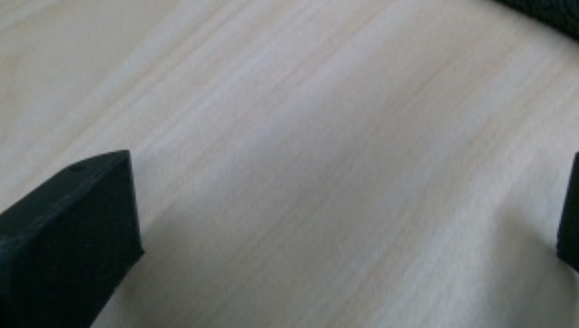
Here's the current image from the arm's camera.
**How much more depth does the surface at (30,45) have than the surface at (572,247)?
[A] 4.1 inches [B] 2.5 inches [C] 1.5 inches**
C

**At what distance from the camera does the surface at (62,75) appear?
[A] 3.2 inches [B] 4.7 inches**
B

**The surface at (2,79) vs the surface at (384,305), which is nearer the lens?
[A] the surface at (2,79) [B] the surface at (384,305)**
B

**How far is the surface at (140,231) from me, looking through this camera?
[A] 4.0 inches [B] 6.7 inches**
A

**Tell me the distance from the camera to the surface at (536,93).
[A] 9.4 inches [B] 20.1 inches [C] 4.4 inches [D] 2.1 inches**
C

